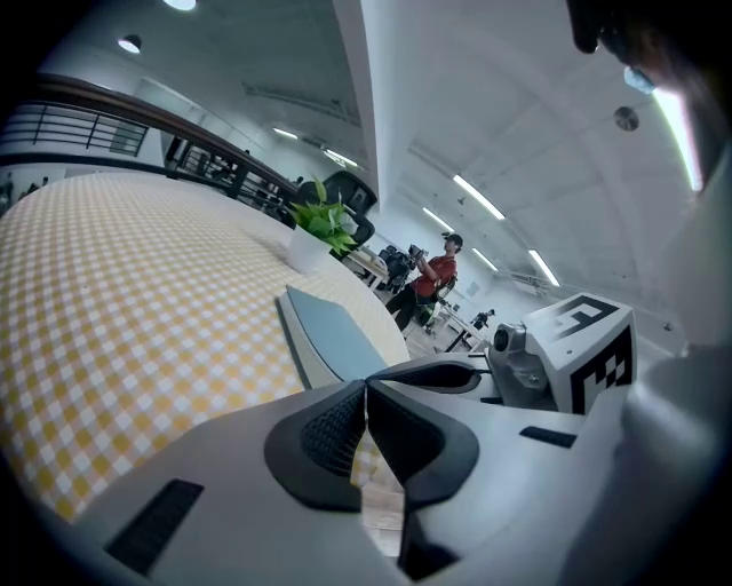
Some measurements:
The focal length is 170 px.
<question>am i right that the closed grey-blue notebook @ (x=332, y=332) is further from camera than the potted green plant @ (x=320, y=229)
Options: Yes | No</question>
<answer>No</answer>
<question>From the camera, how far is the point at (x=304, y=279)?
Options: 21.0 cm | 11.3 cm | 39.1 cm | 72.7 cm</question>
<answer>39.1 cm</answer>
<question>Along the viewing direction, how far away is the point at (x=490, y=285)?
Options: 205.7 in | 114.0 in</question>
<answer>205.7 in</answer>
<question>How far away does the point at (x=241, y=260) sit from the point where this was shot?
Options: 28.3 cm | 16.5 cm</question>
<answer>28.3 cm</answer>
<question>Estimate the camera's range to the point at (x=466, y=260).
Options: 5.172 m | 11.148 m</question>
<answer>5.172 m</answer>
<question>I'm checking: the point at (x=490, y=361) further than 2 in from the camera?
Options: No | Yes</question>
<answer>Yes</answer>
